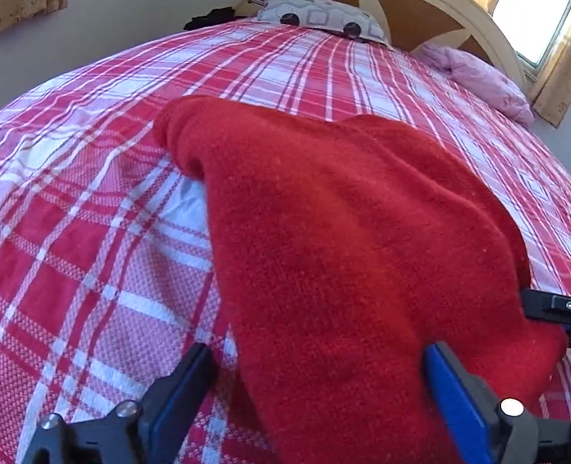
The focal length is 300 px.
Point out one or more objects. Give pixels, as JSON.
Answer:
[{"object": "red-and-white plaid bedspread", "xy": [53, 251]}]

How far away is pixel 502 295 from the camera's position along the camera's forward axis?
119mm

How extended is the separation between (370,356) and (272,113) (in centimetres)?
15.8

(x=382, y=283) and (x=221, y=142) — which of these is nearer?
(x=382, y=283)

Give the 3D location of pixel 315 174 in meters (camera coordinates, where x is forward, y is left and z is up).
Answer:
(0.133, -0.013, 0.026)

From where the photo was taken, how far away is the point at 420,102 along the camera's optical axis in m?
0.528

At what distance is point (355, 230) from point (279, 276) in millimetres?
40

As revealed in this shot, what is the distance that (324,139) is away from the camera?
0.189 meters

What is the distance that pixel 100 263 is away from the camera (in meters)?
0.137

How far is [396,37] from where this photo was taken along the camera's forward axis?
1353 mm

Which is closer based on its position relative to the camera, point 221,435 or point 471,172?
point 221,435

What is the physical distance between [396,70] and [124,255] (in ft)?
2.834

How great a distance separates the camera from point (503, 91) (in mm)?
1025

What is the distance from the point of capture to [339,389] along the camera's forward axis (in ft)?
0.265

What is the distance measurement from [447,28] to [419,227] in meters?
1.788

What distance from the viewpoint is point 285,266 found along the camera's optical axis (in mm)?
100

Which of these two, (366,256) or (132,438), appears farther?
(366,256)

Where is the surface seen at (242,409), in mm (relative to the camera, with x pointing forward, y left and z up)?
(104, 19, -70)
